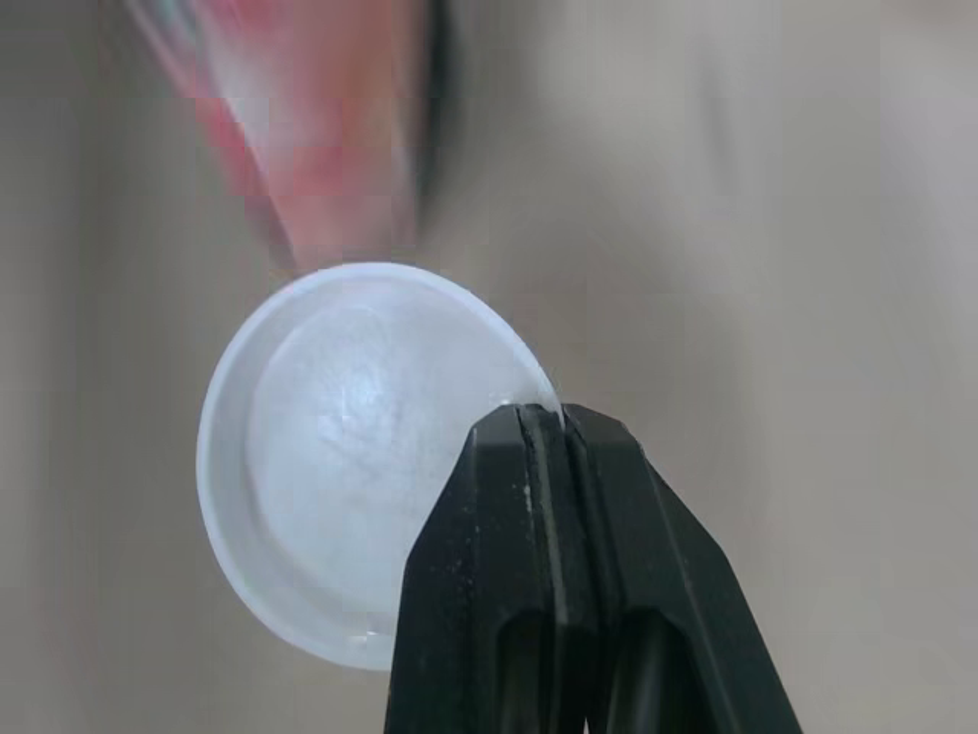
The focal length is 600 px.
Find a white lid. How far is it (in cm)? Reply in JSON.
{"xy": [352, 389], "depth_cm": 11.0}
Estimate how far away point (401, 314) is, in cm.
11.0
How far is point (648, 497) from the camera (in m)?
0.067
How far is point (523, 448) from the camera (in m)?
0.075
